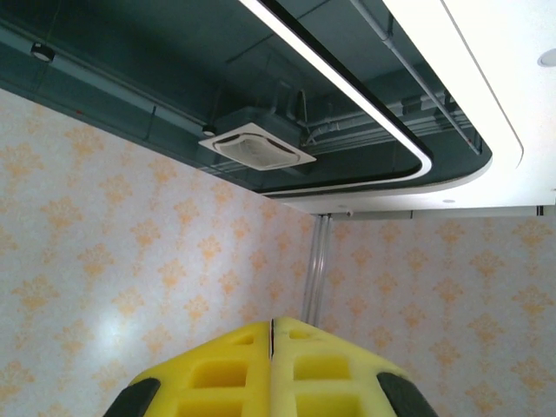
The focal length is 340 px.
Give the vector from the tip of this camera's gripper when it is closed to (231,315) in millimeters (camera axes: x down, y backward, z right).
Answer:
(202, -666, -95)

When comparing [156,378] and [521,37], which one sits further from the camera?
[521,37]

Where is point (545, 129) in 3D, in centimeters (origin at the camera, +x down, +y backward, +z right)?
(-54.0, -229.7, 184.2)

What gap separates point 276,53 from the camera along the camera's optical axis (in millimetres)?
3138

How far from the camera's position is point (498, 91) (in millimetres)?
2001

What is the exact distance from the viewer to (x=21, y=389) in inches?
19.40

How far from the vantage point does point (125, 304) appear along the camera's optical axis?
0.600m

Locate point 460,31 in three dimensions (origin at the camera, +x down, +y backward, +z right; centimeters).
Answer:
(-85.5, -162.9, 90.1)

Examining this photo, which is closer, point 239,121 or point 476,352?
point 476,352

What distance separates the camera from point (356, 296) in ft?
2.813

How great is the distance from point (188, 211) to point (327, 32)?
2.639m

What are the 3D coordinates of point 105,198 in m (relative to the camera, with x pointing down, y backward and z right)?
(-0.019, -0.581, -0.288)

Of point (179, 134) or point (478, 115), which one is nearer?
point (478, 115)

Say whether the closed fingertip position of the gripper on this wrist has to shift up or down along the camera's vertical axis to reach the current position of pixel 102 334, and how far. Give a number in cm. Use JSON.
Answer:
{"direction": "down", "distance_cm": 17.5}

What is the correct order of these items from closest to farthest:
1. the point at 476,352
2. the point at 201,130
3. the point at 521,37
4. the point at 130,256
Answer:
the point at 130,256
the point at 476,352
the point at 521,37
the point at 201,130

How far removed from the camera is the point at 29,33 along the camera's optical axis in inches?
104.22

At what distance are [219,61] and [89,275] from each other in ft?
10.495

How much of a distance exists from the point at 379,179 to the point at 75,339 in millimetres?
3324

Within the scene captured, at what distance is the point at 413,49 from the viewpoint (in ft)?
7.128

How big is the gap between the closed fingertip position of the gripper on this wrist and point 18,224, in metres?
0.551

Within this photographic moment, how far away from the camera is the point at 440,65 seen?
186.3cm

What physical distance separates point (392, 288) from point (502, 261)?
23.5 centimetres

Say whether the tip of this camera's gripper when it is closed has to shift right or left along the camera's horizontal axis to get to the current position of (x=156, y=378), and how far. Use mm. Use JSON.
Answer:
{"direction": "left", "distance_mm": 23}

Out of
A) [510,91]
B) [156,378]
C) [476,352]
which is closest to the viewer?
[156,378]

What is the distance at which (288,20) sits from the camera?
1.715m

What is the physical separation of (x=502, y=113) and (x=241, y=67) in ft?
7.577

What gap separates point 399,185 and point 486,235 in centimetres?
305.7
